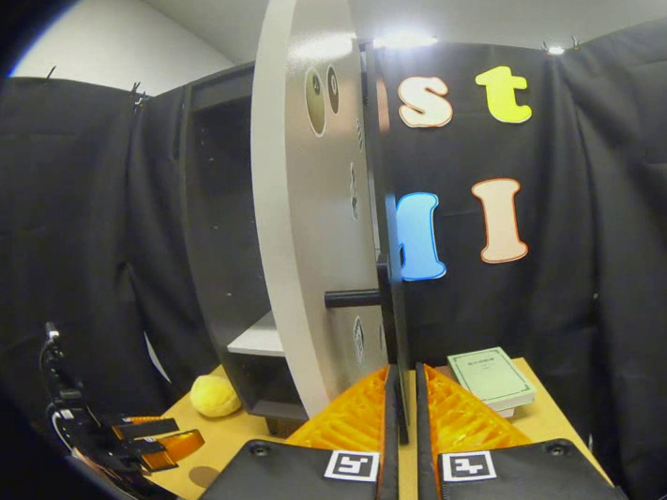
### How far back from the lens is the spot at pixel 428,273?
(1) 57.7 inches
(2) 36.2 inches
2

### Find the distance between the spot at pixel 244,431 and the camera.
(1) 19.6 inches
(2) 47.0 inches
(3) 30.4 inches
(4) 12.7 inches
3

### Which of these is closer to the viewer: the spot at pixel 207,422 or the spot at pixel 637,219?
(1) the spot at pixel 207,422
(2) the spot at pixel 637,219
2

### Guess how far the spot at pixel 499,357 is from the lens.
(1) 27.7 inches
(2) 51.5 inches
1

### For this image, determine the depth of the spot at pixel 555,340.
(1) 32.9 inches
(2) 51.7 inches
1

